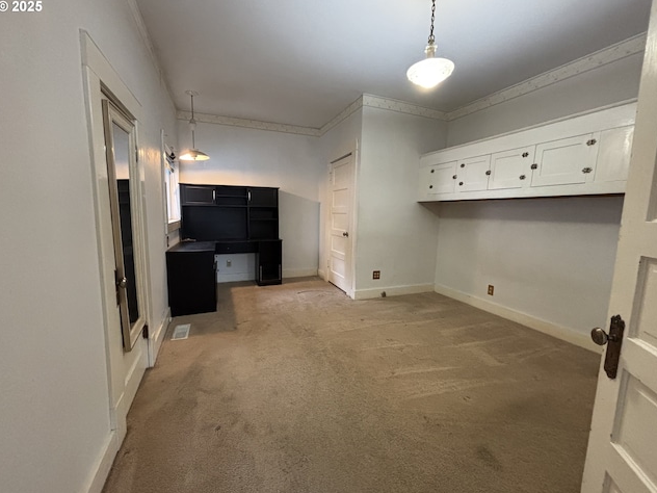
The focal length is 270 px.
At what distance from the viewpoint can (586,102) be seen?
100 inches

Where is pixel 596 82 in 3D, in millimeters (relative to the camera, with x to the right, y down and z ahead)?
(2443, -1495, 2479)

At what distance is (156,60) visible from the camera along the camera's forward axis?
2648 mm

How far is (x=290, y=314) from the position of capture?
319 centimetres

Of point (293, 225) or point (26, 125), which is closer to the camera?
point (26, 125)

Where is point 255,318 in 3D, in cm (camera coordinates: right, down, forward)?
(-83, 82, 306)

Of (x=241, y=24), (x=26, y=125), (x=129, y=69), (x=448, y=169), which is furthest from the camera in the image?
(x=448, y=169)

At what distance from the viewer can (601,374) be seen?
2.74 feet

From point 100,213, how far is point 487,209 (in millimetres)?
3759

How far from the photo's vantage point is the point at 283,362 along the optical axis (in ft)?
7.21

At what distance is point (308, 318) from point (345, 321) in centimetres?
43

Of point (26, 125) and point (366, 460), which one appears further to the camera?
point (366, 460)

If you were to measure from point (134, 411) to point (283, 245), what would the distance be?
3.48m

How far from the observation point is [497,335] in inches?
108

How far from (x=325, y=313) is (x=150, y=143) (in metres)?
2.48

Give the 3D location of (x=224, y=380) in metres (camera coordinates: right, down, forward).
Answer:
(-0.76, 0.97, 1.95)

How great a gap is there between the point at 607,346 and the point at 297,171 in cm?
465

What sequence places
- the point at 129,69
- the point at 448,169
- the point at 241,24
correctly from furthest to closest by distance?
1. the point at 448,169
2. the point at 241,24
3. the point at 129,69

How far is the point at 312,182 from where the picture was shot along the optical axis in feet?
16.5

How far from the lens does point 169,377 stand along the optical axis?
1.98 metres

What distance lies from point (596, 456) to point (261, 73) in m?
3.69

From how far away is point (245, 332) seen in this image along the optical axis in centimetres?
271

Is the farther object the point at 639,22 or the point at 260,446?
the point at 639,22
